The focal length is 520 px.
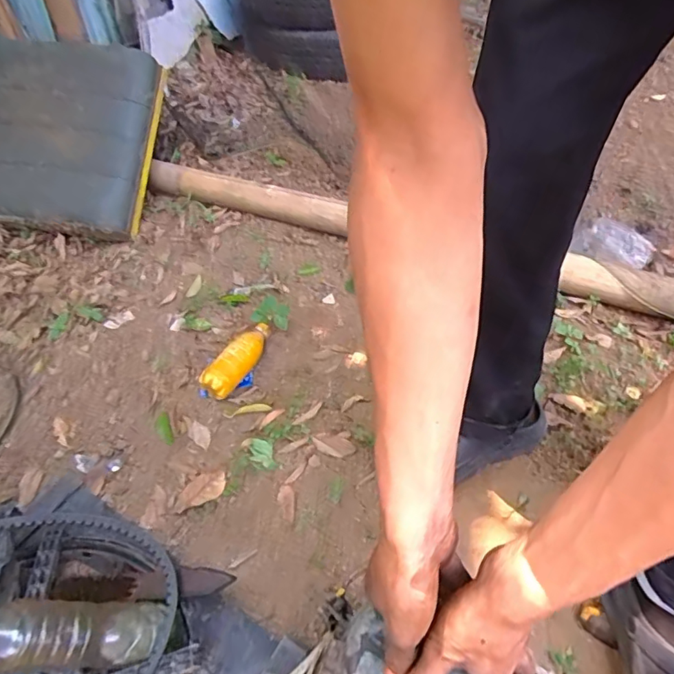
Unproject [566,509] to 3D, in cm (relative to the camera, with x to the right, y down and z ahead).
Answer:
(13.9, 10.3, 31.4)

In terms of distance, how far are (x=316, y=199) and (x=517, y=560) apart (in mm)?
1032

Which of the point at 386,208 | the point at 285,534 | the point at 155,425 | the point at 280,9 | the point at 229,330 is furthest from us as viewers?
the point at 280,9

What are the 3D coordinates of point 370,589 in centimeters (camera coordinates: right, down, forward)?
(2.5, 17.6, 37.7)

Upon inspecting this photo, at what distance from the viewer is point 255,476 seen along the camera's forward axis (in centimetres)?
81.9

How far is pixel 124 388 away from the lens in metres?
0.954

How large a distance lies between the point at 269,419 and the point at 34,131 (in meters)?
0.904

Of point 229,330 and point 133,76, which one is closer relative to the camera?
point 229,330

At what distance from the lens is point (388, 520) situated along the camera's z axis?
343 mm

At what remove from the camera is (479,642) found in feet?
1.159

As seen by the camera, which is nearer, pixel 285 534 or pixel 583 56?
pixel 583 56

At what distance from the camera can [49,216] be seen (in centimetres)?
118.7

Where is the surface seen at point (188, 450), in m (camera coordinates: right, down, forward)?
(-0.236, 0.178, 0.855)

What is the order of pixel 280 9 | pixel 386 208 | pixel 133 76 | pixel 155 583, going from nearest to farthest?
pixel 386 208, pixel 155 583, pixel 133 76, pixel 280 9

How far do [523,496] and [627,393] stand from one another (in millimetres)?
292

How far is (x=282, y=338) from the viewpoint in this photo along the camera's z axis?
102.4 cm

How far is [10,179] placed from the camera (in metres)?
1.193

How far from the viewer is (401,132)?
26.7cm

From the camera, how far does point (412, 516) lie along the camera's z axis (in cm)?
34.1

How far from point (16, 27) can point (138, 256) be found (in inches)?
30.29

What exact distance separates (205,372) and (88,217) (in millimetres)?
577

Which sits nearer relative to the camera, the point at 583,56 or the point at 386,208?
the point at 386,208

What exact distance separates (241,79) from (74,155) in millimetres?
991
